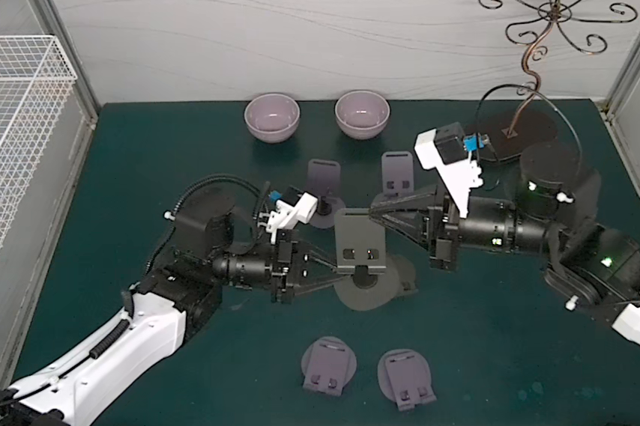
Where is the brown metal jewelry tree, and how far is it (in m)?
(515, 132), 1.166 m
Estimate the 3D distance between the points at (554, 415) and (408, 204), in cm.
46.5
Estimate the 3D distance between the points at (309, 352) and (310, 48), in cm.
60.0
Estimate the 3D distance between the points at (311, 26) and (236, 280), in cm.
61.0
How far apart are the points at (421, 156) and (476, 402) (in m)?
0.481
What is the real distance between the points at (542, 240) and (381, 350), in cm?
44.8
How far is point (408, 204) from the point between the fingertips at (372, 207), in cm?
4.9
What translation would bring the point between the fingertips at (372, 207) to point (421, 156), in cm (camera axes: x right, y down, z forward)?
4.4, -5.8, -7.4
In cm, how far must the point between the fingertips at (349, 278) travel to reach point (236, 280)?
14.4
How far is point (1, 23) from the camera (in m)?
0.961
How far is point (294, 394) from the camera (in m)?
0.834
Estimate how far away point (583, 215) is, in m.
0.514
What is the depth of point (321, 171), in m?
0.992
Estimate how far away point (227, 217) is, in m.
0.642
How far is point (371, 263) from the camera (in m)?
0.653
